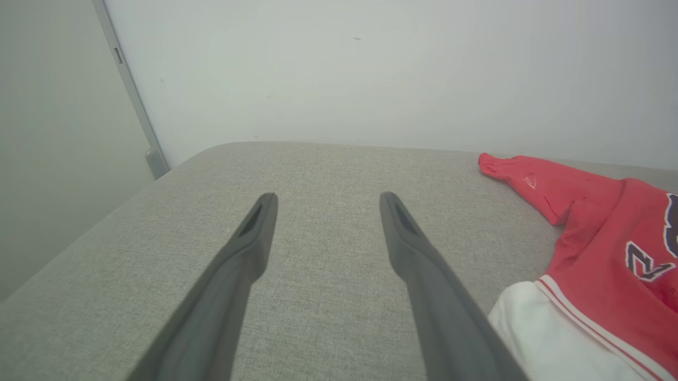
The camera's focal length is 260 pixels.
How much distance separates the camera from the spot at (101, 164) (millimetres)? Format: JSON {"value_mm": 646}
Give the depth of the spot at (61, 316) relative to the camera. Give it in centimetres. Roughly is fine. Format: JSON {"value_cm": 21}
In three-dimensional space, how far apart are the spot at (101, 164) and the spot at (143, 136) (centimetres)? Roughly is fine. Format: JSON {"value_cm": 14}
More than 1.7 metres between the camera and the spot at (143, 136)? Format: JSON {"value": false}
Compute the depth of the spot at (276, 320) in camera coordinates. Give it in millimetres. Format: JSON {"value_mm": 195}
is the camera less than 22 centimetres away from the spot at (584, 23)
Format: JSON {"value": false}
